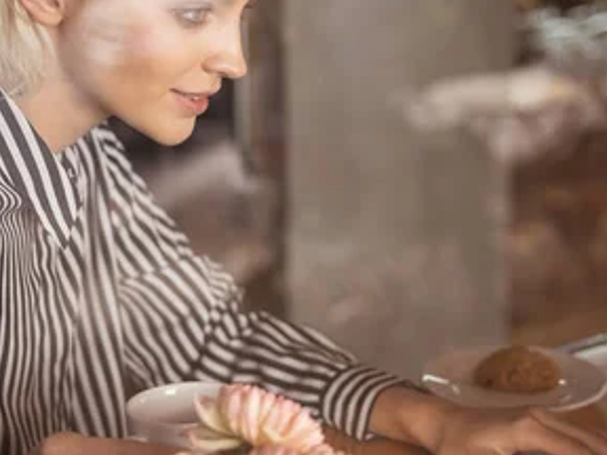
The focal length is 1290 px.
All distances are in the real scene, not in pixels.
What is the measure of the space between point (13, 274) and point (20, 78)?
182mm

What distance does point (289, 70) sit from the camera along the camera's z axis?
3.28 meters

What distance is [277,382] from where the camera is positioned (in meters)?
1.40

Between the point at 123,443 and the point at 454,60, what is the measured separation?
2693 mm

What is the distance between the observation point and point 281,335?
4.76 feet

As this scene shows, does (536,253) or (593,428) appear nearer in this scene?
(593,428)

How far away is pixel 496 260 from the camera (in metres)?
3.81

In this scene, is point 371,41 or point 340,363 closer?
point 340,363

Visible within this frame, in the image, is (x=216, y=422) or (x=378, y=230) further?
(x=378, y=230)

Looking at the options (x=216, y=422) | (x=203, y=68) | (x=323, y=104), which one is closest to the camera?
(x=216, y=422)

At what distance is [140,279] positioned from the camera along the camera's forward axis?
4.63 ft

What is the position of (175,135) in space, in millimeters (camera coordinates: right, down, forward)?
(-126, -91, 1297)

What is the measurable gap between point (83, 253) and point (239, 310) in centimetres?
23

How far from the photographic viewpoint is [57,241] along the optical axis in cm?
127

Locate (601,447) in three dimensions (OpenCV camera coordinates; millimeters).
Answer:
(272, 201, 1158)

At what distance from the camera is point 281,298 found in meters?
3.21

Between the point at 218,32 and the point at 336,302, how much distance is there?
7.42 ft

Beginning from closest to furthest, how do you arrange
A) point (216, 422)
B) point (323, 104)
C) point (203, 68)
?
point (216, 422), point (203, 68), point (323, 104)

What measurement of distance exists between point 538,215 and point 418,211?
1.63 feet

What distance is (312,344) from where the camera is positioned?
1.44 metres

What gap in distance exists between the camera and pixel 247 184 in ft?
10.0

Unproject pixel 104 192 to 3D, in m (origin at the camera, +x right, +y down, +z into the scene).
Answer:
(-0.20, -0.04, 1.34)

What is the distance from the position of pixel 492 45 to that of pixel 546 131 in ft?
1.33
